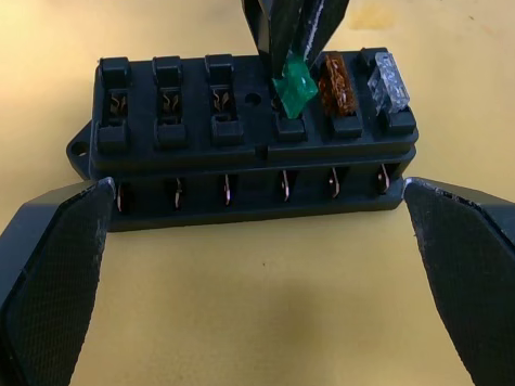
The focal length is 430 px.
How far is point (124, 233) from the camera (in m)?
0.14
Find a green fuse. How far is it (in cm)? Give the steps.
Pixel: (297, 88)
Opposite edges: (284, 66), (304, 106)
Size in pixels = √((304 − 284)² + (106 − 66)²) = 45 px
Physical size ≈ 1.3 cm
Distance from the camera = focal length × physical size / size in pixels = 430 × 1.3 / 45 = 12.4 cm
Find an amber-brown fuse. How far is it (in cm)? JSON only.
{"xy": [335, 89], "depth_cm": 12.9}
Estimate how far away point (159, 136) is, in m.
0.12
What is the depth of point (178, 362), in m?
0.12
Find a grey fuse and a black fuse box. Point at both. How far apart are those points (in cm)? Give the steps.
Grey fuse: at (390, 97), depth ≈ 12.7 cm
Black fuse box: at (195, 140), depth ≈ 12.6 cm
Gap across the image ≈ 6.0 cm
Depth gap = 12.7 − 12.6 = 0.1 cm
Total distance = √(gap across the image² + depth gap²) = √(6.0² + 0.1²) = 6.0 cm
